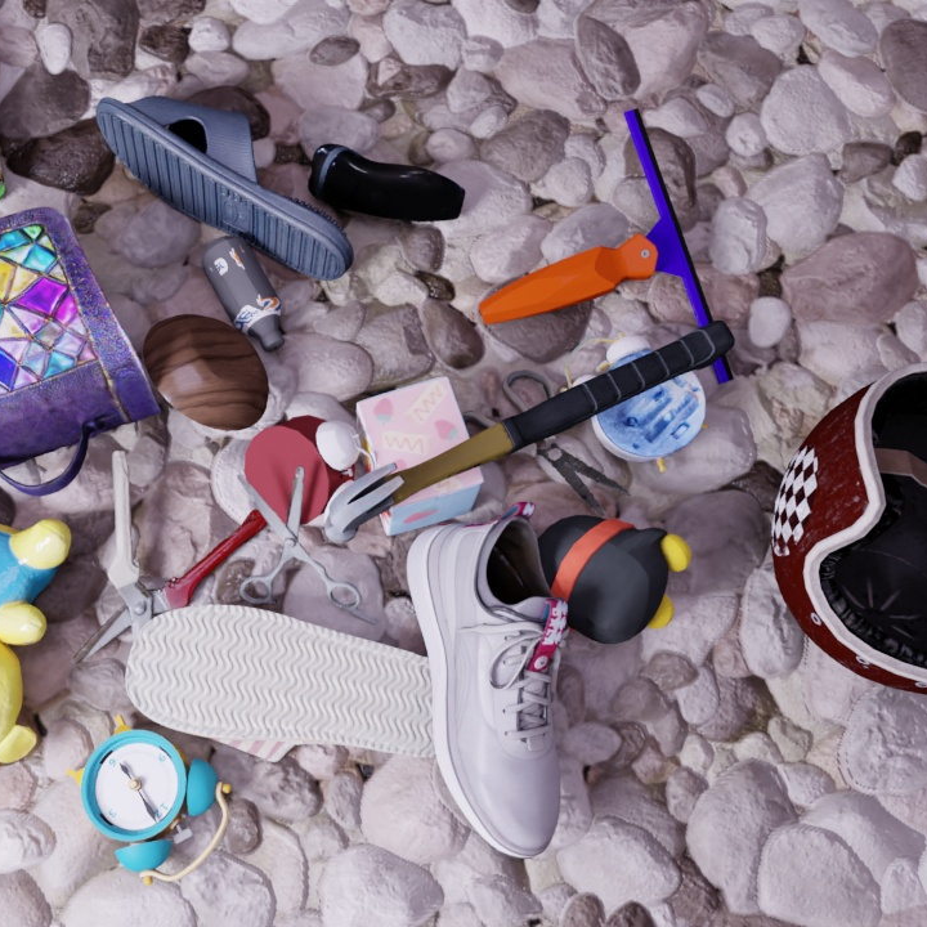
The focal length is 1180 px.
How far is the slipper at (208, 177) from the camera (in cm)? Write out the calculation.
Edges: (96, 117), (352, 249)
True span parallel to the image plane ≈ 25.5 cm
Span in pixels = √((352 - 96)² + (249 - 117)²) = 288 px
Distance = focal length · true span / span in pixels = 1180 · 25.5 / 288 = 104.5 cm
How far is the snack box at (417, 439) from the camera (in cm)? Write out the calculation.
Edges: (397, 388), (439, 522)
True span parallel to the image plane ≈ 11.4 cm
Span in pixels = √((439 - 397)² + (522 - 388)²) = 140 px
Distance = focal length · true span / span in pixels = 1180 · 11.4 / 140 = 96.1 cm
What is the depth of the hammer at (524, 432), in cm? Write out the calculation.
Edges: (324, 522), (728, 327)
True span parallel to the image plane ≈ 33.1 cm
Span in pixels = √((728 - 324)² + (522 - 327)²) = 449 px
Distance = focal length · true span / span in pixels = 1180 · 33.1 / 449 = 87.0 cm
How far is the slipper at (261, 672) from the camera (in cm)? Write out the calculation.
Edges: (126, 668), (430, 689)
True span parallel to the image plane ≈ 24.2 cm
Span in pixels = √((430 - 126)² + (689 - 668)²) = 305 px
Distance = focal length · true span / span in pixels = 1180 · 24.2 / 305 = 93.6 cm
